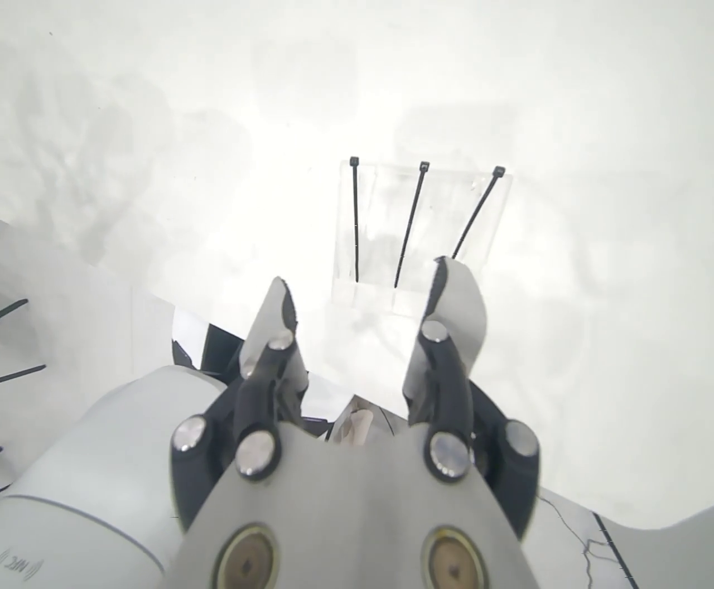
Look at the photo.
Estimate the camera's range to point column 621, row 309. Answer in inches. 7.0 in
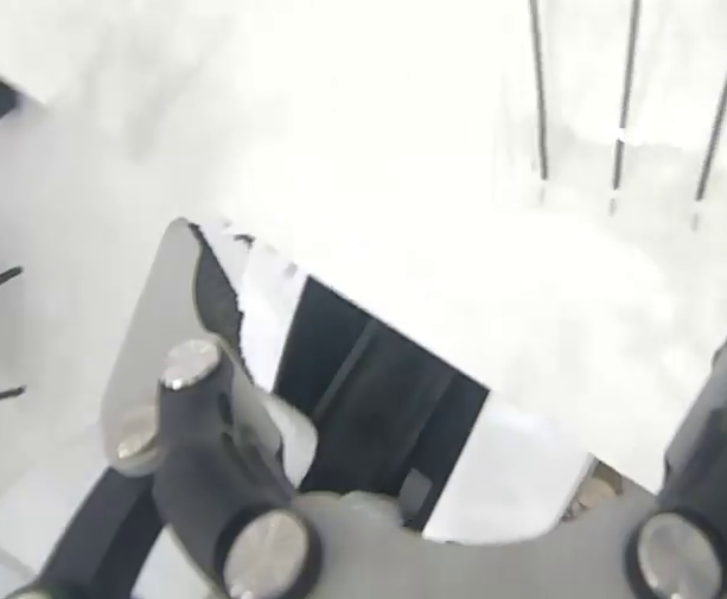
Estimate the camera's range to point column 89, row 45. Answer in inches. 15.6 in
